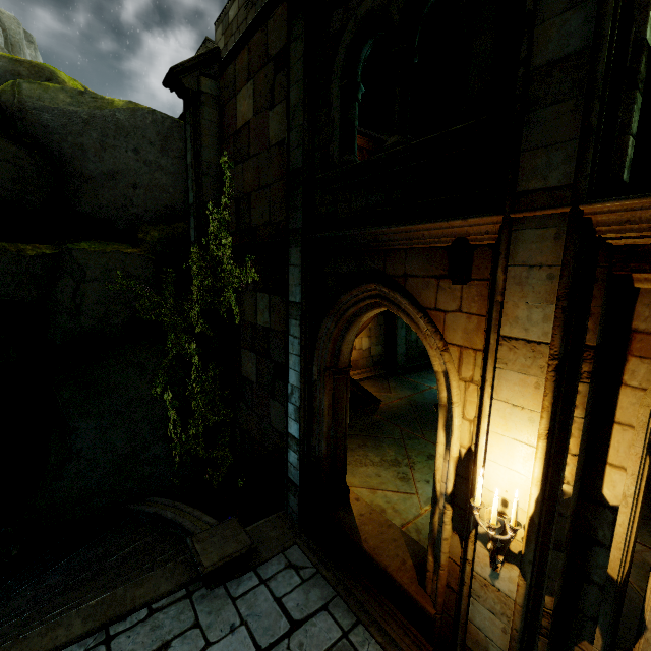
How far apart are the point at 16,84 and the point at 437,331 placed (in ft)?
41.5

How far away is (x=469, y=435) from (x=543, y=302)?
1.68 metres

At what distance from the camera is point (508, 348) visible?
306 centimetres

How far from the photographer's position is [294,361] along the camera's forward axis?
607 centimetres

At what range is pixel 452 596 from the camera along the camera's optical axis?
399cm

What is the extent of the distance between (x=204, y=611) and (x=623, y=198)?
695 cm

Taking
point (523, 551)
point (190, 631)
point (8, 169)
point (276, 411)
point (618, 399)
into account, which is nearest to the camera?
point (618, 399)

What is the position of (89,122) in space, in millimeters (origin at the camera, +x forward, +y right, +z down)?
(9391, -6823, -5854)

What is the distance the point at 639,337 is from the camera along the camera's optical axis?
8.71 ft

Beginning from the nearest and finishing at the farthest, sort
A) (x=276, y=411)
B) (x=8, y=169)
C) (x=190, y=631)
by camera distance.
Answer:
(x=190, y=631)
(x=276, y=411)
(x=8, y=169)

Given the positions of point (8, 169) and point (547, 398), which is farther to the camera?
point (8, 169)

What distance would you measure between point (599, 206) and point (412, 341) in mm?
14894

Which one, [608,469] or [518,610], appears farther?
[518,610]

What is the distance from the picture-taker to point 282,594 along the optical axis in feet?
16.8

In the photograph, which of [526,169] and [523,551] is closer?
[526,169]

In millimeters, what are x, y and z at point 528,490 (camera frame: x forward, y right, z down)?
(3023, 1885, 1535)

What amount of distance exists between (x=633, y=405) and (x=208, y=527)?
695 centimetres

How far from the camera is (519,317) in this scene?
296 cm

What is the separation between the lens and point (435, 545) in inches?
163

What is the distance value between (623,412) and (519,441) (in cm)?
85

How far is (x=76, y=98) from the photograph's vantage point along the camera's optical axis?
366 inches

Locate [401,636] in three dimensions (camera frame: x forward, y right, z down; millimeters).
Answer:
(4418, 1029, 4218)

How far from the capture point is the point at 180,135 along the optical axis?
1015 cm
